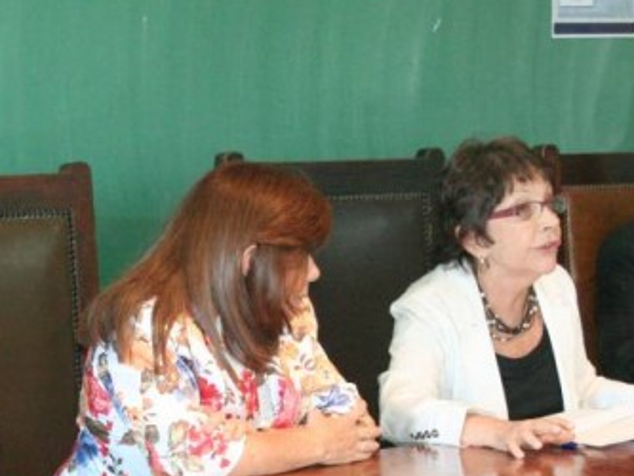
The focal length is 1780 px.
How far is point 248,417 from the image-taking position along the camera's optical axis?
2.80m

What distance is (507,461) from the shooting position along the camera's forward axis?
8.93 feet

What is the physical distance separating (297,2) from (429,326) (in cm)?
123

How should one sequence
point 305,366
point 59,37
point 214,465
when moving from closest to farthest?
point 214,465 → point 305,366 → point 59,37

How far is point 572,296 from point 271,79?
1.04 m

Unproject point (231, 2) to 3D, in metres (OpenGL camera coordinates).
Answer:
(-0.20, 0.54, -4.11)

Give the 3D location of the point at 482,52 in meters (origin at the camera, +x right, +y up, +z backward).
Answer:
(0.43, 0.48, -4.64)

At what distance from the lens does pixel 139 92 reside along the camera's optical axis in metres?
3.95

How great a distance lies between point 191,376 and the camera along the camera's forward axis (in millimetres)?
2717

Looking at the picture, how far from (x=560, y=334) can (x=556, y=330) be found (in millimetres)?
12

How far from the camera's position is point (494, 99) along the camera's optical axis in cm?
467

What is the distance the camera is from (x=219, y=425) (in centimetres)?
257

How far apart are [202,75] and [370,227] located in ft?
1.99

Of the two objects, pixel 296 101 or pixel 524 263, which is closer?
pixel 524 263

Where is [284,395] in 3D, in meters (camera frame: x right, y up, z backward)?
(-0.05, -0.25, -2.87)

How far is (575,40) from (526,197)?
159 cm

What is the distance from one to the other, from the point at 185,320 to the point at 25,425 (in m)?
0.67

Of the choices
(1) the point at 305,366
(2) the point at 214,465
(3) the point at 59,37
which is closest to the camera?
(2) the point at 214,465

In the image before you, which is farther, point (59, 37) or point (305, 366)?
point (59, 37)

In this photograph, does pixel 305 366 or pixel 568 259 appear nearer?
pixel 305 366

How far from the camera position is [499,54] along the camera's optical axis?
4.68 meters

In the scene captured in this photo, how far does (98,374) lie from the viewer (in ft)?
8.96

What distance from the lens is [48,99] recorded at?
12.4 feet
